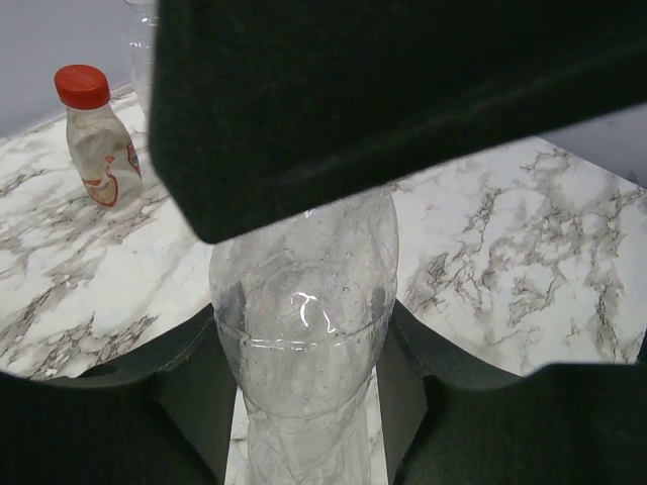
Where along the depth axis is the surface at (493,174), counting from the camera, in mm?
535 mm

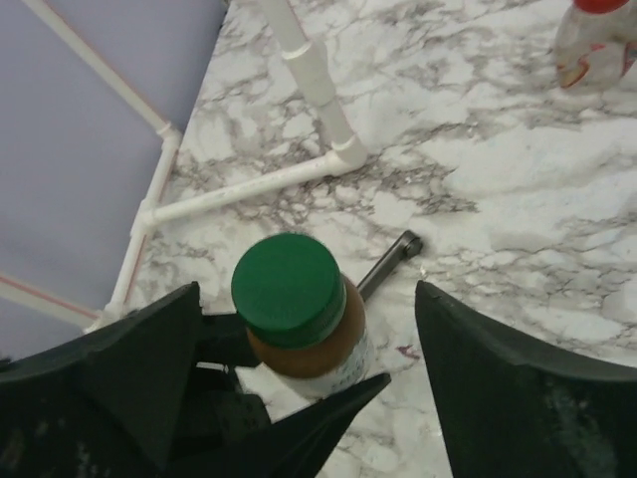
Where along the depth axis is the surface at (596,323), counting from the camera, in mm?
342 mm

